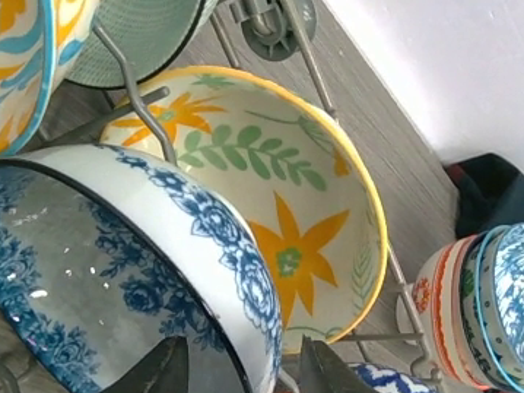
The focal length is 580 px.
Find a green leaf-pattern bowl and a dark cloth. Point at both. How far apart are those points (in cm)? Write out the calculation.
Green leaf-pattern bowl: pixel (247, 136), depth ≈ 24.2 cm
Dark cloth: pixel (496, 193), depth ≈ 52.7 cm
Offset in the image plane ≈ 23.0 cm
Depth offset = 52.7 - 24.2 = 28.5 cm
Total distance = √(offset in the image plane² + depth offset²) = √(23.0² + 28.5²) = 36.6 cm
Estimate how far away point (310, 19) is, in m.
0.23
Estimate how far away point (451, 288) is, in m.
0.39
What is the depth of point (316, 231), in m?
0.25
